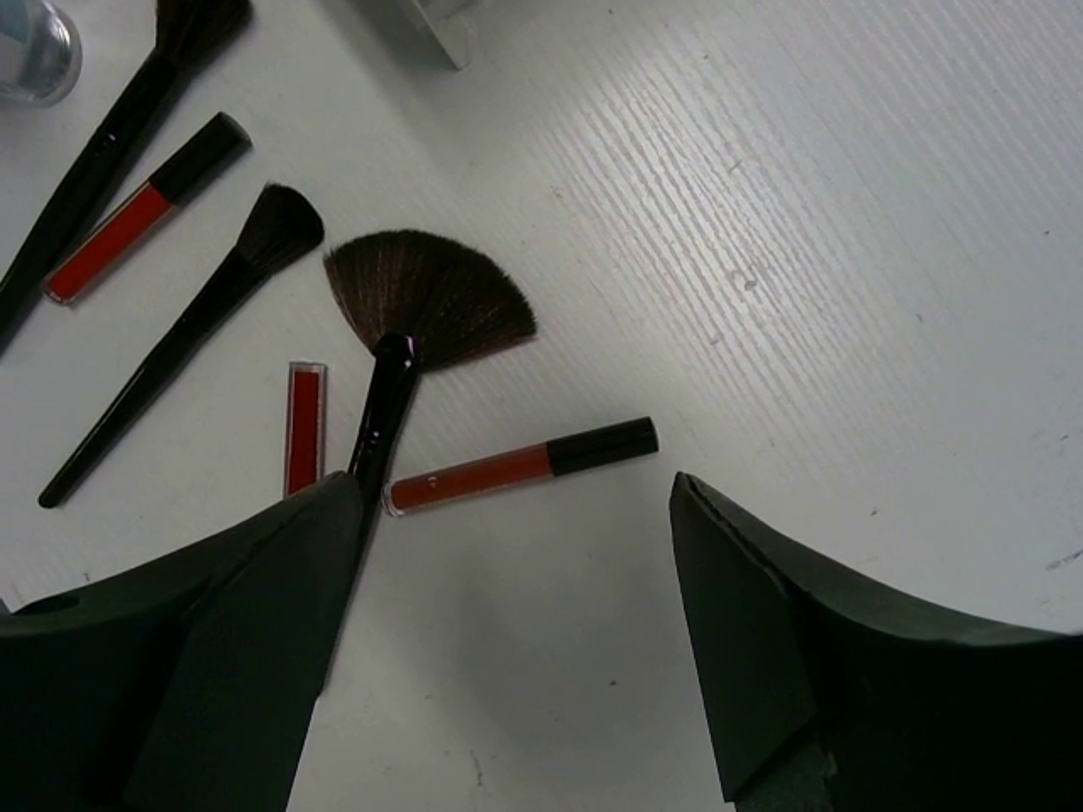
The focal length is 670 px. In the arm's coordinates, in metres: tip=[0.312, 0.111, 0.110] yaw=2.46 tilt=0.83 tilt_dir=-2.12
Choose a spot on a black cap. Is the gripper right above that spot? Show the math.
Black cap: at (626, 440)
Spot straight below the gripper: (558, 446)
Gap right in the picture ~ 0.024 m
Gap up in the picture ~ 0.003 m
Picture right, in the arm's axes = (cos(yaw), sin(yaw)) = (cos(2.46), sin(2.46)) = (-0.777, 0.630)
Picture up, in the arm's axes = (-sin(yaw), cos(yaw)) = (-0.630, -0.777)
Move = gap right * picture right + gap up * picture up = 0.024 * (-0.777, 0.630) + 0.003 * (-0.630, -0.777) = (-0.021, 0.013) m
Target = tip + move = (0.312, 0.111) + (-0.021, 0.013) = (0.291, 0.124) m
Distance to move = sqrt((-0.021)**2 + 0.013**2) = 0.025 m
Lined up (within 0.02 m)? 0.025 >= 0.02, so no
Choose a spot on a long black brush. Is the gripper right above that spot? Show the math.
Long black brush: at (197, 29)
Spot straight below the gripper: (558, 446)
Gap right in the picture ~ -0.136 m
Gap up in the picture ~ 0.152 m
Picture right, in the arm's axes = (cos(yaw), sin(yaw)) = (cos(2.46), sin(2.46)) = (-0.777, 0.630)
Picture up, in the arm's axes = (-sin(yaw), cos(yaw)) = (-0.630, -0.777)
Move = gap right * picture right + gap up * picture up = -0.136 * (-0.777, 0.630) + 0.152 * (-0.630, -0.777) = (0.010, -0.204) m
Target = tip + move = (0.312, 0.111) + (0.010, -0.204) = (0.322, -0.093) m
Distance to move = sqrt(0.010**2 + (-0.204)**2) = 0.204 m
Lined up (within 0.02 m)? 0.204 >= 0.02, so no
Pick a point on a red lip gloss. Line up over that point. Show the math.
Red lip gloss: at (220, 142)
Spot straight below the gripper: (558, 446)
Gap right in the picture ~ -0.129 m
Gap up in the picture ~ 0.111 m
Picture right, in the arm's axes = (cos(yaw), sin(yaw)) = (cos(2.46), sin(2.46)) = (-0.777, 0.630)
Picture up, in the arm's axes = (-sin(yaw), cos(yaw)) = (-0.630, -0.777)
Move = gap right * picture right + gap up * picture up = -0.129 * (-0.777, 0.630) + 0.111 * (-0.630, -0.777) = (0.030, -0.168) m
Target = tip + move = (0.312, 0.111) + (0.030, -0.168) = (0.342, -0.057) m
Distance to move = sqrt(0.030**2 + (-0.168)**2) = 0.171 m
Already lined up (within 0.02 m)? 0.171 >= 0.02, so no
